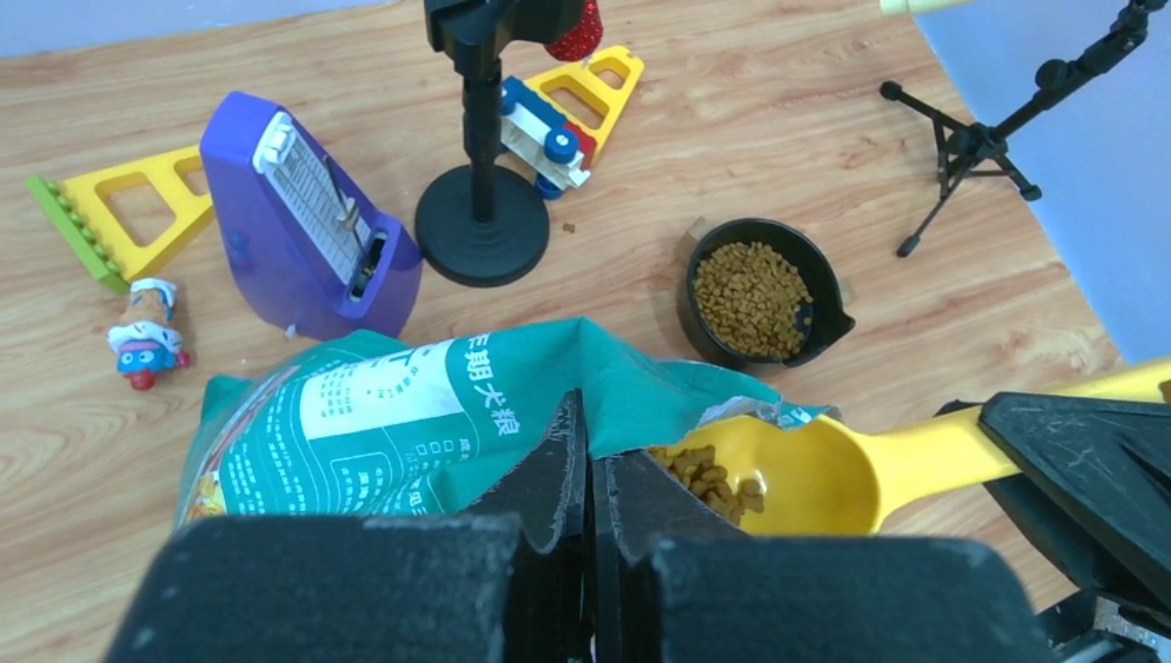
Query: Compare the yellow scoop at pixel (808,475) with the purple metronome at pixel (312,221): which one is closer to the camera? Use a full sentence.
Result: The nearer to the camera, of the yellow scoop at pixel (808,475) and the purple metronome at pixel (312,221), is the yellow scoop.
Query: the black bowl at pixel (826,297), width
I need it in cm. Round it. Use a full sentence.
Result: Edge to edge, the black bowl at pixel (826,297) spans 13 cm.
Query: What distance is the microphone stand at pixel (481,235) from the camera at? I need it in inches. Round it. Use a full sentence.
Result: From where the picture was taken, the microphone stand at pixel (481,235) is about 19 in away.
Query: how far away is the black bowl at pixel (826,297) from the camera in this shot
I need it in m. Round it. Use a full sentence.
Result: The black bowl at pixel (826,297) sits 0.48 m from the camera.
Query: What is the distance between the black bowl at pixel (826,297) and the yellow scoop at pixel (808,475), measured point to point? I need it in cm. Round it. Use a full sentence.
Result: Taking depth into account, the black bowl at pixel (826,297) and the yellow scoop at pixel (808,475) are 31 cm apart.
